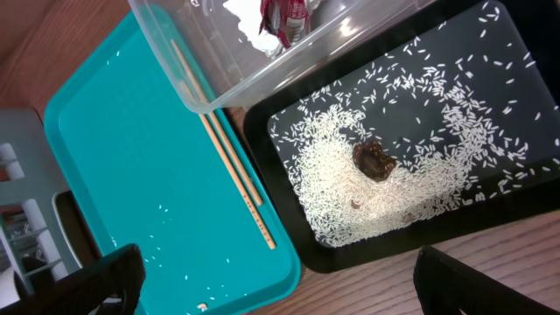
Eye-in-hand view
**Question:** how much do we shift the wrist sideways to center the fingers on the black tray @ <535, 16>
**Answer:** It's 208 millimetres right.

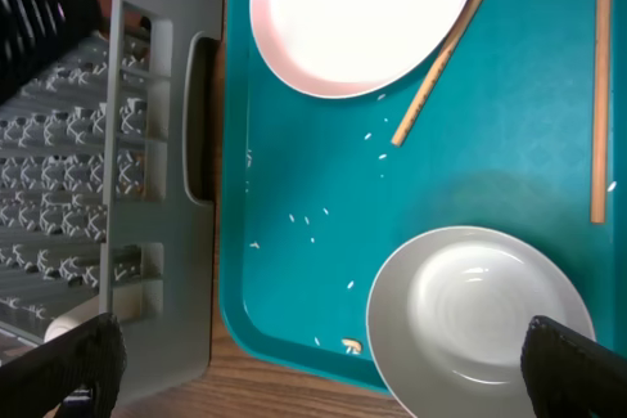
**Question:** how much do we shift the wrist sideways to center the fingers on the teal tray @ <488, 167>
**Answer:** It's 106 millimetres right.

